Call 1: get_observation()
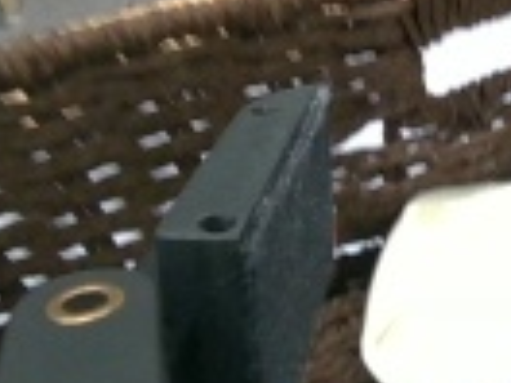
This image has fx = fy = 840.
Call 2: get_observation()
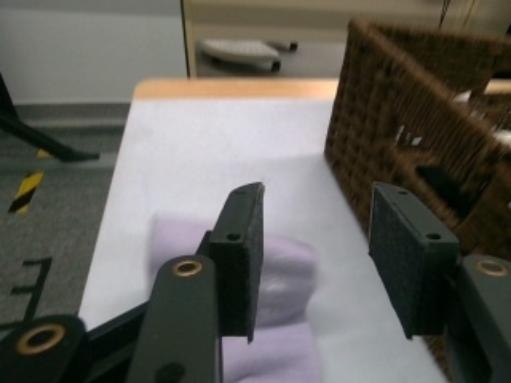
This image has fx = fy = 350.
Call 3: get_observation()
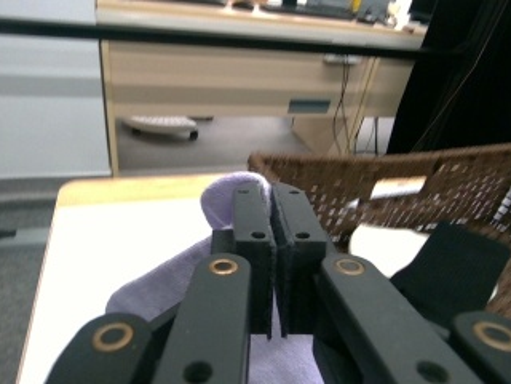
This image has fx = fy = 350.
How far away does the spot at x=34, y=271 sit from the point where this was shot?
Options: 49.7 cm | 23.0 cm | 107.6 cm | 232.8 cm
107.6 cm
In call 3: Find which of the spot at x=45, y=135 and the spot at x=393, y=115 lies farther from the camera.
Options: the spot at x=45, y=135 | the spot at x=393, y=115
the spot at x=393, y=115
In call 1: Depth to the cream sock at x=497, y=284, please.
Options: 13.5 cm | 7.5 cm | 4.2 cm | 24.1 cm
24.1 cm
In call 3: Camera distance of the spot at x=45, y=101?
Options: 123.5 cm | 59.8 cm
123.5 cm
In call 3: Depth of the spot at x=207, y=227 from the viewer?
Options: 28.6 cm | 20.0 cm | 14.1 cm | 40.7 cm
40.7 cm
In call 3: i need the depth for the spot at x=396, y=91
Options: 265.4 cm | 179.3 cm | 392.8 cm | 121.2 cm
179.3 cm
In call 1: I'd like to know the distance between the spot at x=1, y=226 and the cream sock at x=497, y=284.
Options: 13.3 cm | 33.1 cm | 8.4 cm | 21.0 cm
13.3 cm
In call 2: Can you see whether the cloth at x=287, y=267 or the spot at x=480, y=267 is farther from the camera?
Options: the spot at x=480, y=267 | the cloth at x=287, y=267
the cloth at x=287, y=267
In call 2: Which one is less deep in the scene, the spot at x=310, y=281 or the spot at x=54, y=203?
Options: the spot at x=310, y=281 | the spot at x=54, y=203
the spot at x=310, y=281
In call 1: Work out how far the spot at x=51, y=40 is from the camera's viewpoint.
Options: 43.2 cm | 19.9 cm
19.9 cm
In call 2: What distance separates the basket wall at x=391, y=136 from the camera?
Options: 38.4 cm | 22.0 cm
22.0 cm
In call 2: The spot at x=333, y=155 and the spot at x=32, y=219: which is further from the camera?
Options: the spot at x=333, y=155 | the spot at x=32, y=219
the spot at x=32, y=219
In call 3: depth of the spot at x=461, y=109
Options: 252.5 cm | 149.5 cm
149.5 cm
